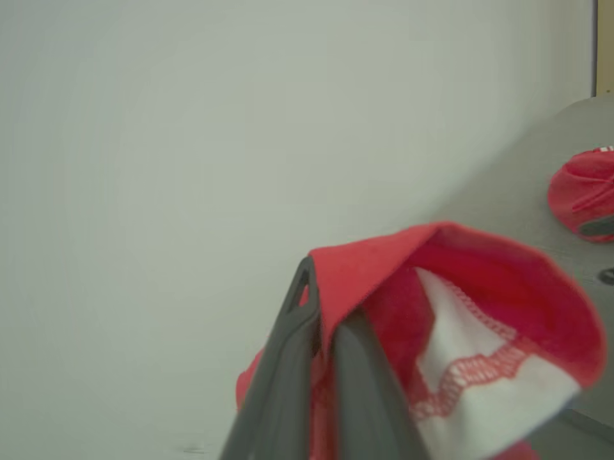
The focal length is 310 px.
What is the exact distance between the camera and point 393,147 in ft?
2.038

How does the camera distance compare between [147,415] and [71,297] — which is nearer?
[71,297]

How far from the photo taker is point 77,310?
0.386 m

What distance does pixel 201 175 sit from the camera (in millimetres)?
434

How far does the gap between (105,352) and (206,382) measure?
0.154 m

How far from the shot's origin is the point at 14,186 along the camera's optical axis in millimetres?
331

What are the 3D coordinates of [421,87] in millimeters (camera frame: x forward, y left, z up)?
(631, -241, 300)

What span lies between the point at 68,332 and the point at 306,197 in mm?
368

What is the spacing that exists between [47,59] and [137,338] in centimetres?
34.3

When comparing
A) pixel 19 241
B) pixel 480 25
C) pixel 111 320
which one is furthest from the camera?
pixel 480 25

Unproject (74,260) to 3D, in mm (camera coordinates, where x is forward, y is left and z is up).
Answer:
(375, 271, -36)

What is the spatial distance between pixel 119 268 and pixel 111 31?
275 mm

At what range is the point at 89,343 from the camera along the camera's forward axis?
40.0 cm

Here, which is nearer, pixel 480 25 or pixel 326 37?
pixel 326 37

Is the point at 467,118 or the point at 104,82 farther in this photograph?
the point at 467,118

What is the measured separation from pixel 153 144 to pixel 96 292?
0.195 metres

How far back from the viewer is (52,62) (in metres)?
0.321

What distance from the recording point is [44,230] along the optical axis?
0.354m

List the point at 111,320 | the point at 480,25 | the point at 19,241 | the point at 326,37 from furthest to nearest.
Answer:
the point at 480,25 > the point at 326,37 > the point at 111,320 > the point at 19,241

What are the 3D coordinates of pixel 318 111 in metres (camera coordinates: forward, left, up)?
(0.510, -0.020, 0.195)

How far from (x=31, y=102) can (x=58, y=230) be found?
13.9 cm

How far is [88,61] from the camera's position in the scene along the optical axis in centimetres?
33.7

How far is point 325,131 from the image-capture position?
52.6 cm
